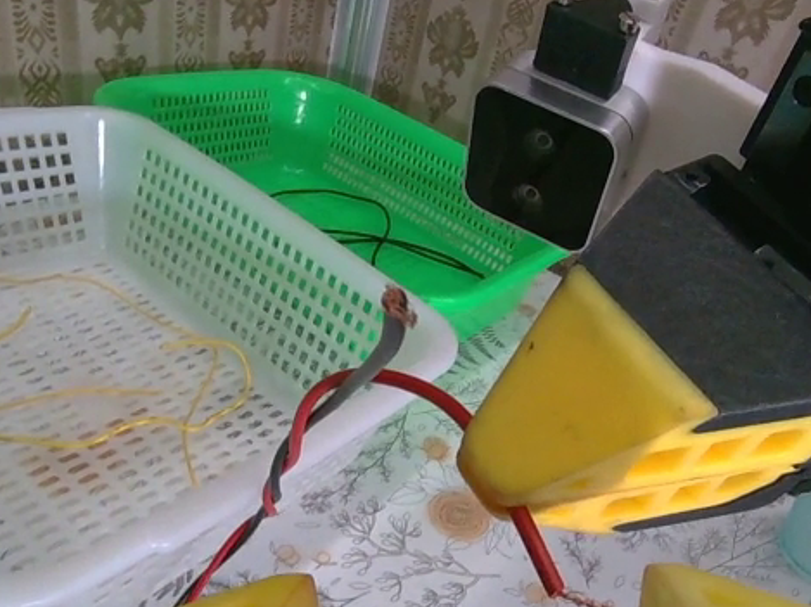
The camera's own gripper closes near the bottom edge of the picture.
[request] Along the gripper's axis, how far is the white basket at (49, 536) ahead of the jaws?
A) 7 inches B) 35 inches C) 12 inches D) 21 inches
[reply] A
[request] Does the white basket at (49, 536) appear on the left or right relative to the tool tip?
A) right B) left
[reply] B
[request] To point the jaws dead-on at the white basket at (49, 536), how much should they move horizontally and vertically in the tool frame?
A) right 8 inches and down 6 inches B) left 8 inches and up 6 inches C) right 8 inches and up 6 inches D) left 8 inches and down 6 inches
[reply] D
